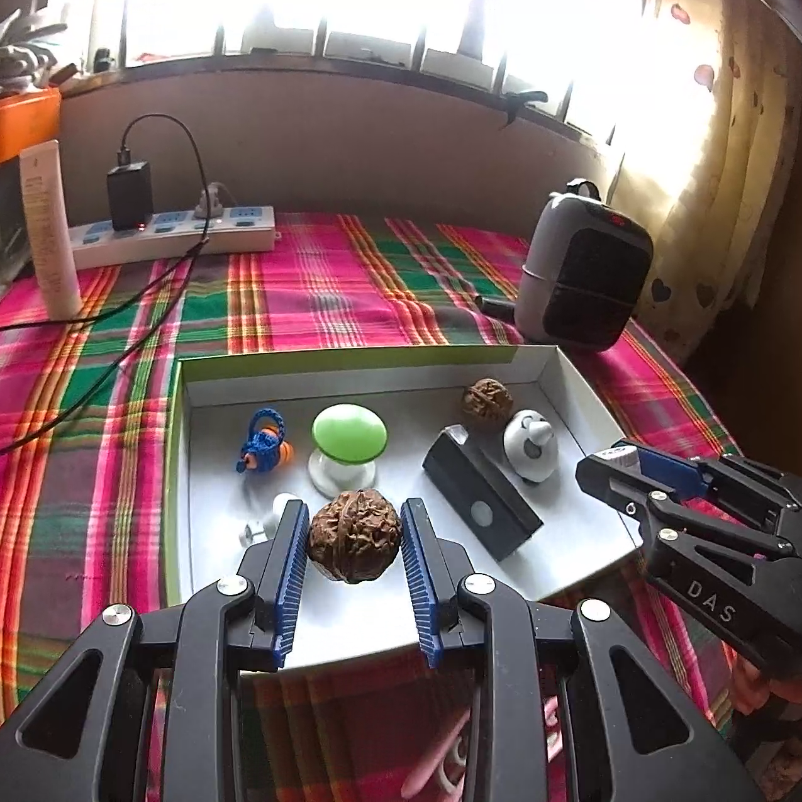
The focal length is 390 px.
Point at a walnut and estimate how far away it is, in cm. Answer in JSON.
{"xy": [355, 536], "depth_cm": 10.3}
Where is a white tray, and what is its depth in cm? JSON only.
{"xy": [582, 539], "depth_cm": 17.8}
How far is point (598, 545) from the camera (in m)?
0.176
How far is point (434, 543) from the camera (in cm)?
9.3
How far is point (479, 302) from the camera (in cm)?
33.3
